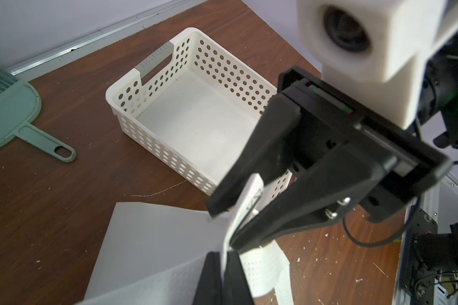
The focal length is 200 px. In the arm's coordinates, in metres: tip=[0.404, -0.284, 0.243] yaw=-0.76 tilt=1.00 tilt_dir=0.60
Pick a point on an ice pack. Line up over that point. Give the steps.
Ice pack: at (249, 199)
Going straight down, the gripper lands at: (175, 258)
Gap right in the image ≈ 0.014 m
Gap up in the image ≈ 0.026 m
Image right, in the arm's axes = (cos(yaw), sin(yaw)) = (cos(-0.76), sin(-0.76)) = (0.725, -0.689)
Image up, in the arm's axes = (-sin(yaw), cos(yaw)) = (0.689, 0.725)
Move = gap right × image right + gap up × image up = 0.014 × (0.725, -0.689) + 0.026 × (0.689, 0.725) = (0.028, 0.009) m
Goal = tip + move = (0.404, -0.284) + (0.028, 0.009) = (0.432, -0.275) m
Length of the move = √(0.028² + 0.009²) = 0.029 m
Lined up already (within 0.02 m)? 0.029 ≥ 0.02, so no
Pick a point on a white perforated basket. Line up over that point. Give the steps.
White perforated basket: at (123, 94)
Going straight down, the gripper lands at: (175, 258)
Gap right in the image ≈ -0.102 m
Gap up in the image ≈ 0.191 m
Image right, in the arm's axes = (cos(yaw), sin(yaw)) = (cos(-0.76), sin(-0.76)) = (0.725, -0.689)
Image up, in the arm's axes = (-sin(yaw), cos(yaw)) = (0.689, 0.725)
Move = gap right × image right + gap up × image up = -0.102 × (0.725, -0.689) + 0.191 × (0.689, 0.725) = (0.058, 0.209) m
Goal = tip + move = (0.404, -0.284) + (0.058, 0.209) = (0.462, -0.075) m
Length of the move = √(0.058² + 0.209²) = 0.217 m
Lined up already (within 0.02 m)? 0.217 ≥ 0.02, so no
